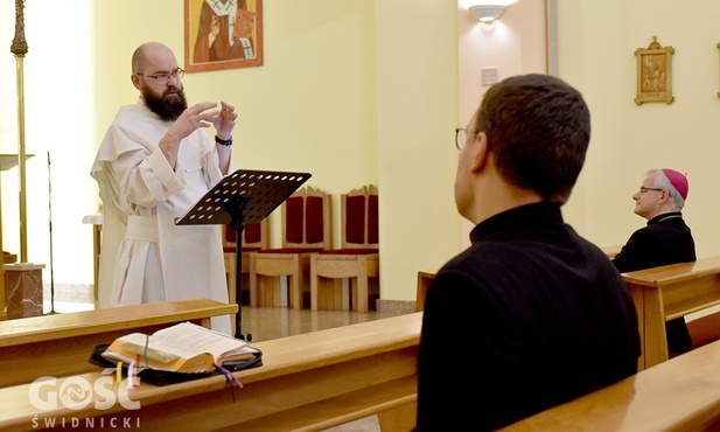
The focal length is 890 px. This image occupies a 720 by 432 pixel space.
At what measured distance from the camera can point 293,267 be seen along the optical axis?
9312mm

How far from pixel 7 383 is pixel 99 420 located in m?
0.80

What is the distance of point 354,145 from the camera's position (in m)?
9.86

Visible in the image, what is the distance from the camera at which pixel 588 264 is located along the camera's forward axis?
5.95 ft

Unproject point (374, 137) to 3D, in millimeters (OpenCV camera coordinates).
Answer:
(154, -864, 9750)

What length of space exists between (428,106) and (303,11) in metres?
2.31

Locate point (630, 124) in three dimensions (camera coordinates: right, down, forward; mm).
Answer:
(2371, -802, 7789)

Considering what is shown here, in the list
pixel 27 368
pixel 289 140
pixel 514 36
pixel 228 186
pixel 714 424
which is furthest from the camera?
pixel 289 140

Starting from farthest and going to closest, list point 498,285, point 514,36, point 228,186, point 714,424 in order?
point 514,36 → point 228,186 → point 714,424 → point 498,285

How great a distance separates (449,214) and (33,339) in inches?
239

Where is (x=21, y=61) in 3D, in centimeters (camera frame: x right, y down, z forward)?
(-324, -148, 852)

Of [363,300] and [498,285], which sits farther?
[363,300]

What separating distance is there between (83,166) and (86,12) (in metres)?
1.97

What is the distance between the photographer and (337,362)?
2867 mm

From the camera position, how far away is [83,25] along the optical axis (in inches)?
449

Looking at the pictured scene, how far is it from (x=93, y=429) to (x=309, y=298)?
738cm

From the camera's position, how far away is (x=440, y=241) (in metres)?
8.67

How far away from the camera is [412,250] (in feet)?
28.9

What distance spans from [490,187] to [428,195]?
6.96 metres

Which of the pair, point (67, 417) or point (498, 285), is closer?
point (498, 285)

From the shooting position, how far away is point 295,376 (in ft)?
9.07

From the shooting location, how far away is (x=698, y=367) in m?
2.32

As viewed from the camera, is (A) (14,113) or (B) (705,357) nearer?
(B) (705,357)
